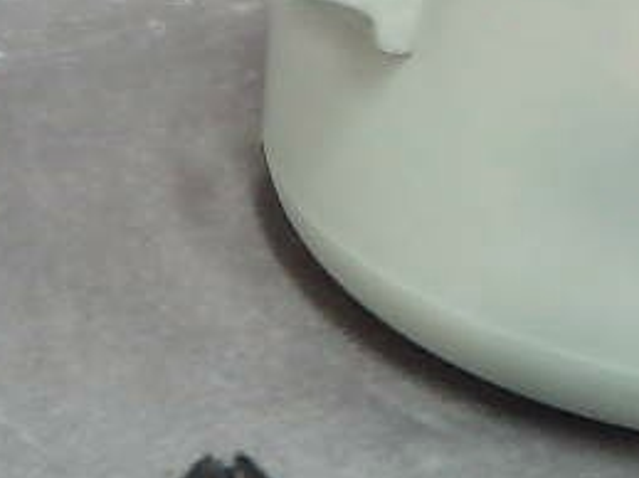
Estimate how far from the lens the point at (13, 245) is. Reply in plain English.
Relative to the camera, the point at (13, 245) sits at a depth of 35.3 centimetres.
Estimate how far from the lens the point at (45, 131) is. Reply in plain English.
Relative to the camera, the point at (45, 131) sits at a depth of 41.5 centimetres.
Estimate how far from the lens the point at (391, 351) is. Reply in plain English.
Relative to the camera, the point at (391, 351) sits at a depth of 31.8 centimetres.
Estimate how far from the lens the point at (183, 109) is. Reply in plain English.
Relative to the camera, the point at (183, 109) sits at a depth of 43.4 centimetres.
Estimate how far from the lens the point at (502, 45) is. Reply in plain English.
Relative to the camera, the point at (502, 45) sits at a depth of 23.4 centimetres.
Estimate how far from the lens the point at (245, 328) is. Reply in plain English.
Relative to the camera, the point at (245, 328) sits at a depth of 32.2 centimetres.
